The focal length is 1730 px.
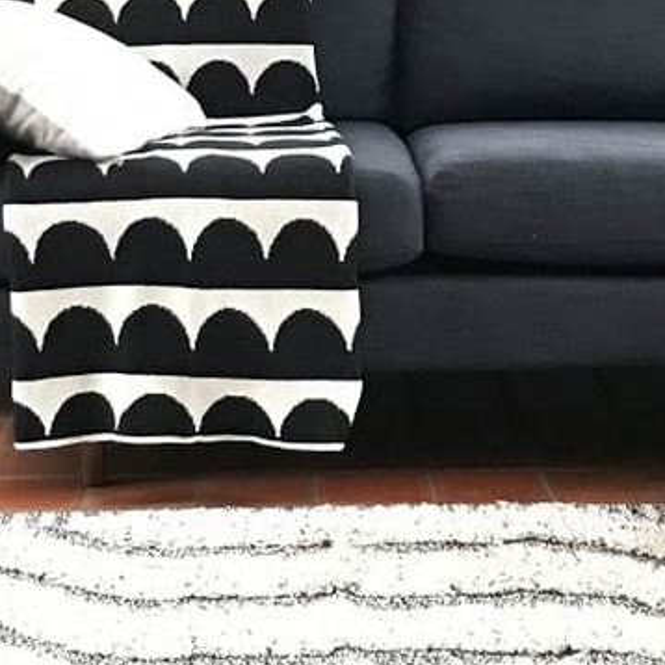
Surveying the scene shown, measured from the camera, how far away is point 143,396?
2.78m

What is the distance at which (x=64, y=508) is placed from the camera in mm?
2733

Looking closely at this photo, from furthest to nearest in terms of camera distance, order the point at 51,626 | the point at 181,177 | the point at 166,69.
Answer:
1. the point at 166,69
2. the point at 181,177
3. the point at 51,626

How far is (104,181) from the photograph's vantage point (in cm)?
273

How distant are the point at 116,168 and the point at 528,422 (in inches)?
38.4

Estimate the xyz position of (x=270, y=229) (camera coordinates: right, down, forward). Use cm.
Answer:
(-10, -16, 275)

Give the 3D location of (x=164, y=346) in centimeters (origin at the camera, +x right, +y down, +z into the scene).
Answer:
(-27, 2, 277)

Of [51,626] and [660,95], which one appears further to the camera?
[660,95]

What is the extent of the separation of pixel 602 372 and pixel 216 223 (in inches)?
46.3

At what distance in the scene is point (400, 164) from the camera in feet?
9.55

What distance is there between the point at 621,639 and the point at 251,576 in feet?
1.69

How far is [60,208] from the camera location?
8.95ft

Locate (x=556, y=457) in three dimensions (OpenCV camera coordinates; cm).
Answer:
(39, 22, 302)

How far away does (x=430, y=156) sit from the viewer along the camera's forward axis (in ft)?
9.73

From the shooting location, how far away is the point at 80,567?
7.88 feet

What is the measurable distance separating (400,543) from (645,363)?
61cm

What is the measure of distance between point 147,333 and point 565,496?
713 mm

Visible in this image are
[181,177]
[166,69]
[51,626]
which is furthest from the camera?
[166,69]

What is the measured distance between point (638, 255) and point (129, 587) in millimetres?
1040

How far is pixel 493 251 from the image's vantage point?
9.33 feet

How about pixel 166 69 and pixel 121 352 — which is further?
pixel 166 69

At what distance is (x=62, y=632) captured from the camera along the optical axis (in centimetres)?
216

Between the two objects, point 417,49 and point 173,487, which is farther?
point 417,49
